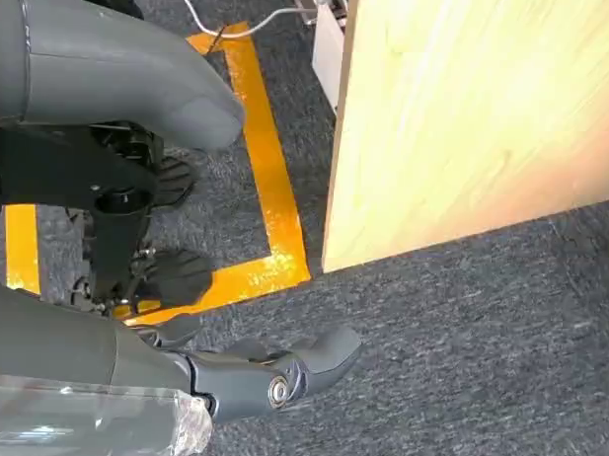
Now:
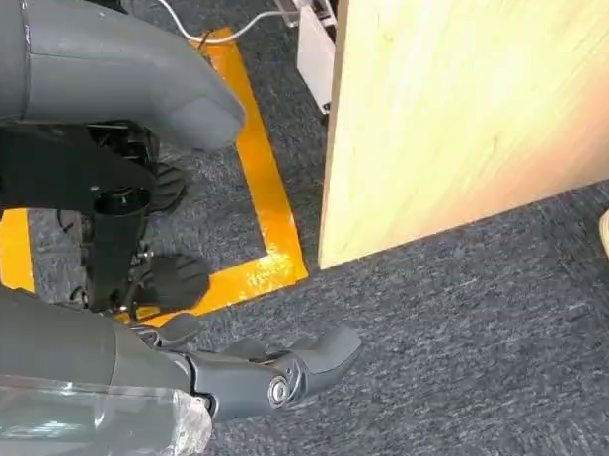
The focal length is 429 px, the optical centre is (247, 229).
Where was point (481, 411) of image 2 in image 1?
[477, 424]
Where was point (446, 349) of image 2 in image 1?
[445, 361]
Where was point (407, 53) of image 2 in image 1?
[416, 68]
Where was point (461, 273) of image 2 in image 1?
[466, 285]
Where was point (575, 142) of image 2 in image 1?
[591, 159]
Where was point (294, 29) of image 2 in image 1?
[311, 26]
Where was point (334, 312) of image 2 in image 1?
[334, 316]
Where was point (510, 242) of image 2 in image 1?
[518, 255]
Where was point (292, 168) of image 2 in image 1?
[301, 168]
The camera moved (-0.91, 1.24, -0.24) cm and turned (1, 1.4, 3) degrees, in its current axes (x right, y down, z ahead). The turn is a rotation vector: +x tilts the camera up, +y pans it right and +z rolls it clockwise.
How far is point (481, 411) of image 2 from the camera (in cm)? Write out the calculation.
Same point in image 1: (477, 424)
Lens distortion: small
With the camera's turn undone = (477, 424) rotated by (-1, -1.4, -3) degrees = (475, 418)
Disparity in y = 418 - 411 = 7 px, too small to triangulate
Depth by eye ~ 63.3 cm
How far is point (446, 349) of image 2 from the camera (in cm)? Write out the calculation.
Same point in image 1: (445, 361)
Lens distortion: small
With the camera's turn undone = (445, 361) rotated by (-1, -1.4, -3) degrees = (440, 357)
Disparity in y = 357 - 349 = 8 px, too small to triangulate
Depth by eye ~ 67.3 cm
